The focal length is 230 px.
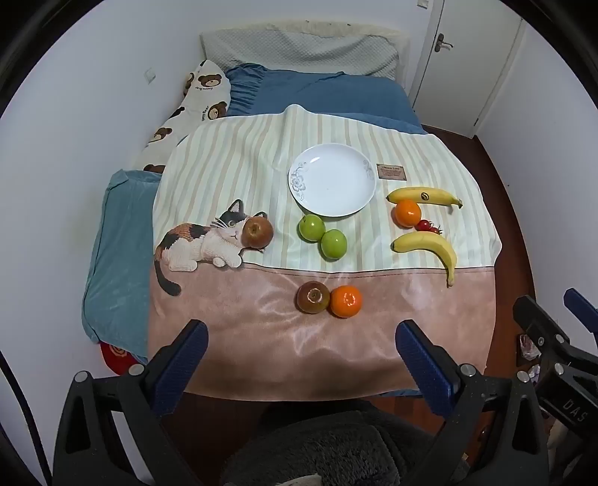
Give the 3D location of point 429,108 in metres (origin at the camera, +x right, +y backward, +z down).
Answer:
(1.178, -1.546, -1.324)

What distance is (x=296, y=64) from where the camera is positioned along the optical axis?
1239 millimetres

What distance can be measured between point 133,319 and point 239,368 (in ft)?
1.71

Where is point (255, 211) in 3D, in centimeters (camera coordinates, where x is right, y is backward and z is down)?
(-8.9, -45.1, -8.3)

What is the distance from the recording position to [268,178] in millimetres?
477

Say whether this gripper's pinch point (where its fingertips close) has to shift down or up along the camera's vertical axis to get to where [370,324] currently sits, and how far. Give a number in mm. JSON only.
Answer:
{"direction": "down", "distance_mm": 96}

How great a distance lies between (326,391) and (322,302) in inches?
6.32

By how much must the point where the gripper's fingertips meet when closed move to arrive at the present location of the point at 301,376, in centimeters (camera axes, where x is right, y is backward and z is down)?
(0.2, -22.4, 17.6)

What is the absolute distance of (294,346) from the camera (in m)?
0.37

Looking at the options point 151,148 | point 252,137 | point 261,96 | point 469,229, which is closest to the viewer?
point 469,229

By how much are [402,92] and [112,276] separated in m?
1.91

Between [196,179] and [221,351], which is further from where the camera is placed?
[196,179]

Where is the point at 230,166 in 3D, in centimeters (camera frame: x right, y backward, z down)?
(-16.0, -49.1, -20.1)

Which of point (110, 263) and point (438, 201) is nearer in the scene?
point (438, 201)

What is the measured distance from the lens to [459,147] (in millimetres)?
1659

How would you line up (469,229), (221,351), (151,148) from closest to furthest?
1. (221,351)
2. (469,229)
3. (151,148)

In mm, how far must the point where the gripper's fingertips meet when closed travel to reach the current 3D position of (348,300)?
257

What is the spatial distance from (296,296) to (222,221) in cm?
20.7

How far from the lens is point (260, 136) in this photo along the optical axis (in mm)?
512

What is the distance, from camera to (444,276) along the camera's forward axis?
406 millimetres

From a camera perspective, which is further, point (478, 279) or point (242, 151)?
point (242, 151)

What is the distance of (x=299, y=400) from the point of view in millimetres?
339

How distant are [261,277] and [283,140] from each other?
0.34 m

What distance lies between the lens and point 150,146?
845 millimetres

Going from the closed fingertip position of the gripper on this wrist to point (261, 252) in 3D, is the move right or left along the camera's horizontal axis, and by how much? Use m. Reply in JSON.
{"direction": "left", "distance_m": 0.069}

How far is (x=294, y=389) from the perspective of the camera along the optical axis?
34.6 centimetres

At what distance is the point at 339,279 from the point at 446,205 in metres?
0.32
